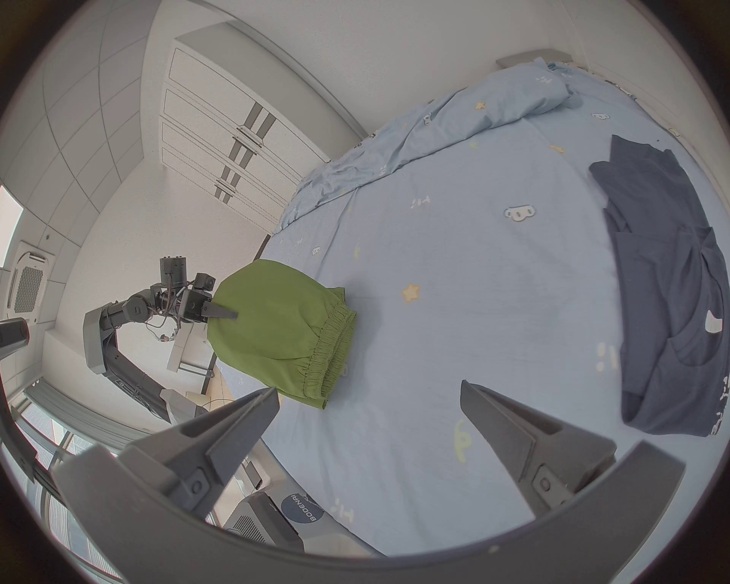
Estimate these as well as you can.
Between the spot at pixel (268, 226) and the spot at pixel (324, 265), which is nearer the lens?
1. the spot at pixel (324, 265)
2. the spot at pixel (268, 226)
1. the spot at pixel (324, 265)

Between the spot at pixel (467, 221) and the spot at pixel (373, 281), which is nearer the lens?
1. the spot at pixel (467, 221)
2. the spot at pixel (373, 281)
1. the spot at pixel (467, 221)

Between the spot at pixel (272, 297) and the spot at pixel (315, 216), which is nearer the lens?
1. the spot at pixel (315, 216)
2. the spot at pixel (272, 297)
2. the spot at pixel (272, 297)

